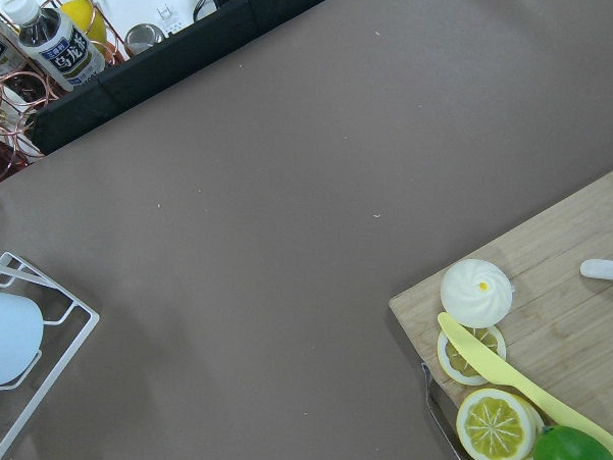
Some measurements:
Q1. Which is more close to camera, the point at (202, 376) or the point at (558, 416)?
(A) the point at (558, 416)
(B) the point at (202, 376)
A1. A

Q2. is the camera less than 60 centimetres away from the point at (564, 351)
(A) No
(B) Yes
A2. B

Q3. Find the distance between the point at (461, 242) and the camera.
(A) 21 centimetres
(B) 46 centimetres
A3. B

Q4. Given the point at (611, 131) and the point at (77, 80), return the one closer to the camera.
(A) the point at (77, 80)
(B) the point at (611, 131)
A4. B

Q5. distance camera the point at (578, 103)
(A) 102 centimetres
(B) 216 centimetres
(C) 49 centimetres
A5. C

